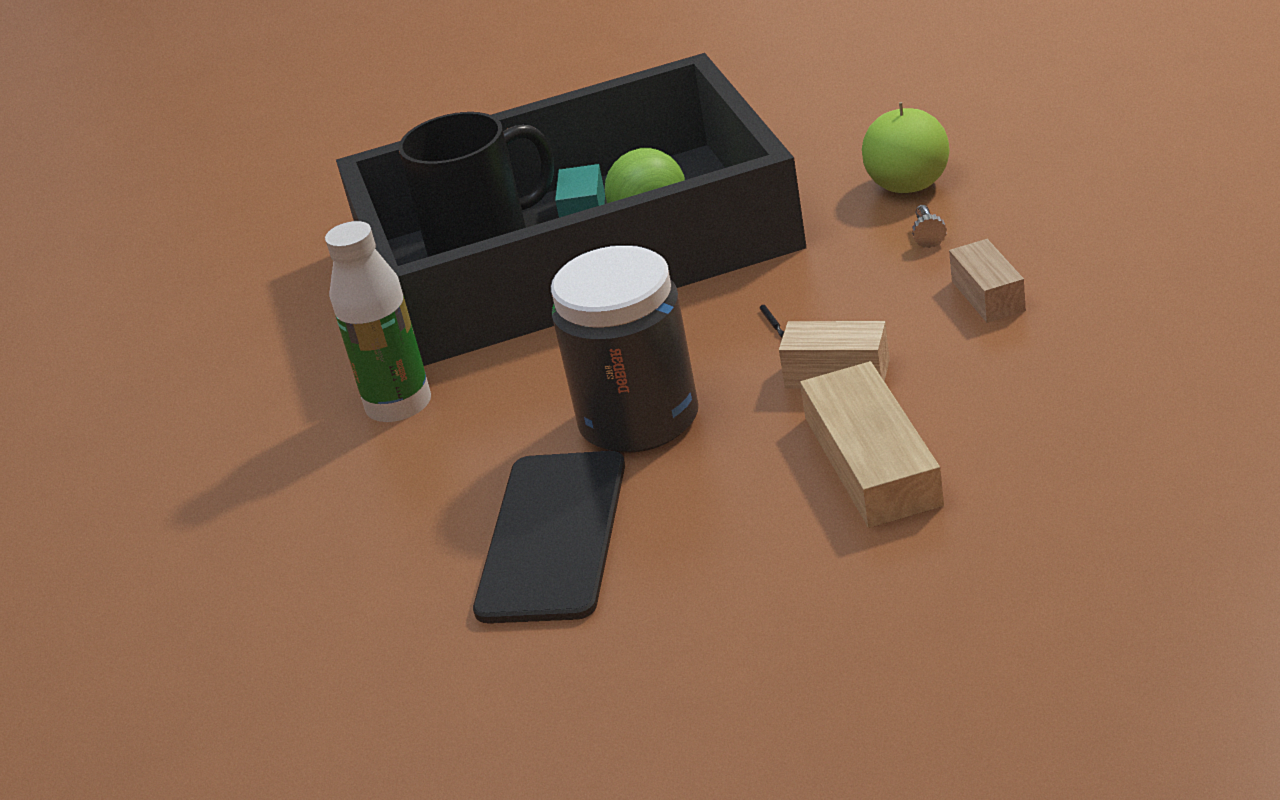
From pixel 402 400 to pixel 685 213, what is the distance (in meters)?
0.238

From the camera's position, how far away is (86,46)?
1.937 meters

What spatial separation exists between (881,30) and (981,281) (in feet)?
1.503

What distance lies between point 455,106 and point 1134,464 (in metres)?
0.769

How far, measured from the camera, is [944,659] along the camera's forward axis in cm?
102.8

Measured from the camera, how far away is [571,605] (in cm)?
110.2

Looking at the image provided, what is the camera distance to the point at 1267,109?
1440 millimetres

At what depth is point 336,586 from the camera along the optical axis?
116.6 cm

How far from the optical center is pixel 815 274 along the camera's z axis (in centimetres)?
136.0

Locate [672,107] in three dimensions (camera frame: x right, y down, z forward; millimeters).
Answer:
(26, -230, 1511)

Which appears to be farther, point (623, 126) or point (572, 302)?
point (623, 126)

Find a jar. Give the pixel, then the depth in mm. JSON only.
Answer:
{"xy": [624, 349], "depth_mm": 1172}

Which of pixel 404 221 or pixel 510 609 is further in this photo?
pixel 404 221

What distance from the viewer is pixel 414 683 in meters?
1.083

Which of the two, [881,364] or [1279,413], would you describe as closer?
[1279,413]

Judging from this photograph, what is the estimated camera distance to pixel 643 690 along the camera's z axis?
1.047m

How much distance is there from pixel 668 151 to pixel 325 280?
0.952 feet

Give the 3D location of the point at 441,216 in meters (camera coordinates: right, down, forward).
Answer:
(-0.145, -0.134, 1.403)

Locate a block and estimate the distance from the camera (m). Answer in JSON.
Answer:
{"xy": [987, 280], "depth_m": 1.270}
